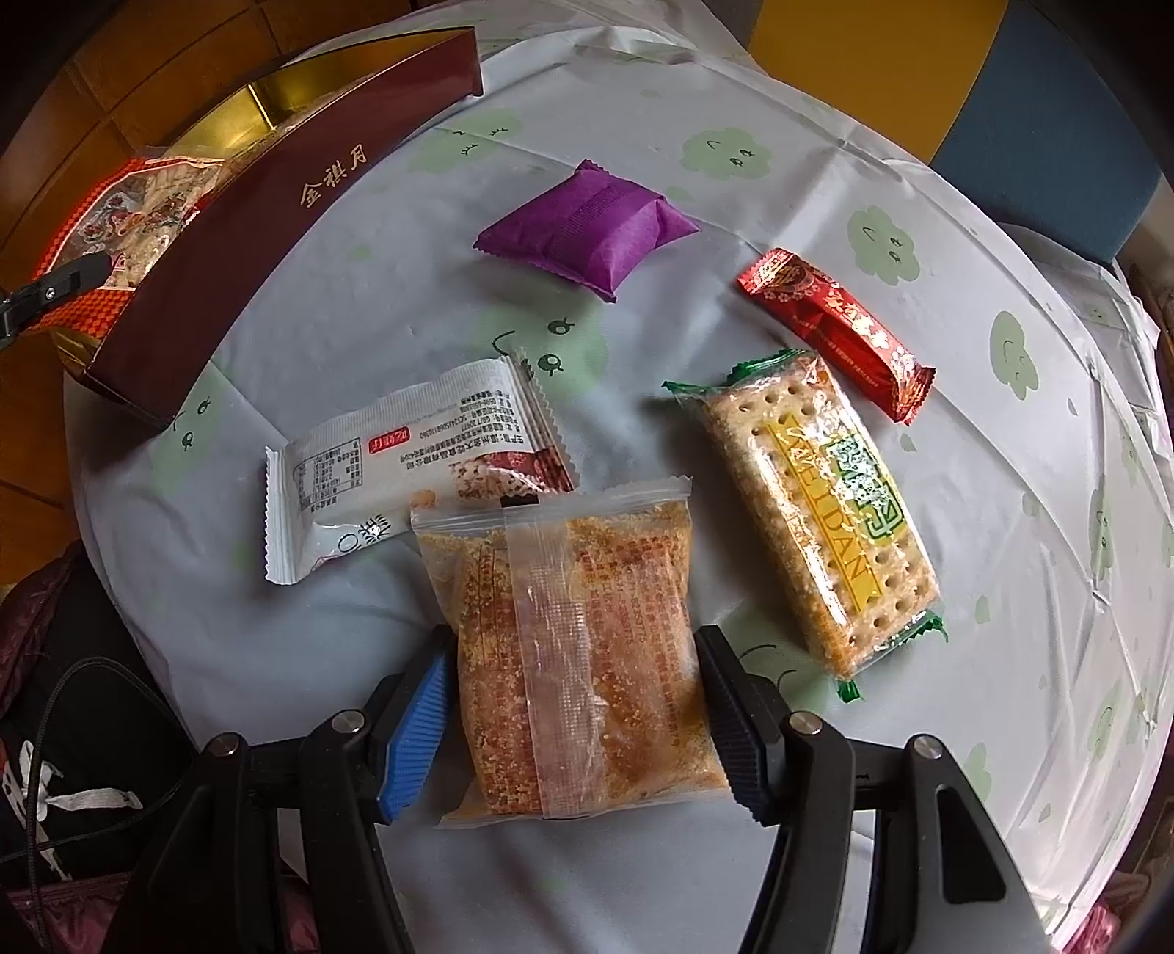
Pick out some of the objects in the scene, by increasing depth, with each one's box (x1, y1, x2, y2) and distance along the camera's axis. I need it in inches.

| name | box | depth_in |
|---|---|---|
| wrapped cracker pack | [412, 478, 726, 825] | 3.7 |
| wrapped cracker pack | [666, 350, 941, 702] | 4.1 |
| white snack packet | [265, 357, 576, 584] | 4.6 |
| purple wrapped candy | [474, 160, 699, 302] | 4.8 |
| red snack packet | [738, 248, 935, 424] | 5.2 |

